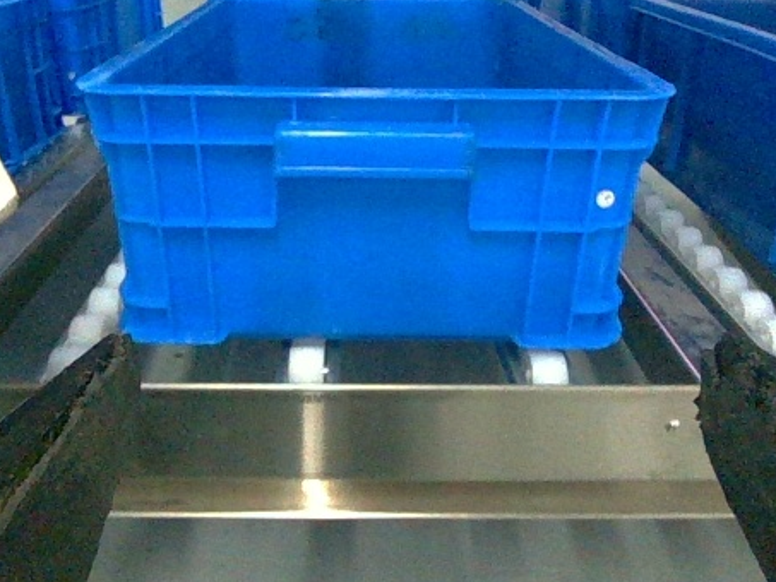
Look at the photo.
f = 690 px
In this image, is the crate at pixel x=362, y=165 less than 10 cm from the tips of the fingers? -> No.
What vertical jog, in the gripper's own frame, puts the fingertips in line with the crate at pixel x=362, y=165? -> Down: 9.0 cm.
